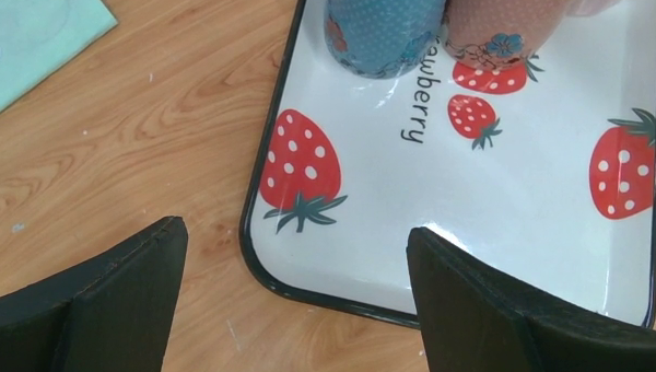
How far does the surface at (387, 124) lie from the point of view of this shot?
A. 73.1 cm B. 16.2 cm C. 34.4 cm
C
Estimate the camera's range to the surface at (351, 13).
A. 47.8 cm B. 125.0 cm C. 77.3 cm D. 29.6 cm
D
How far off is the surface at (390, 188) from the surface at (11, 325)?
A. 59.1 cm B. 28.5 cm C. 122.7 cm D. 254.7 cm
B
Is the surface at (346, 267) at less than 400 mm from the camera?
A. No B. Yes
B
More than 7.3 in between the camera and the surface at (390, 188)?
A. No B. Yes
B
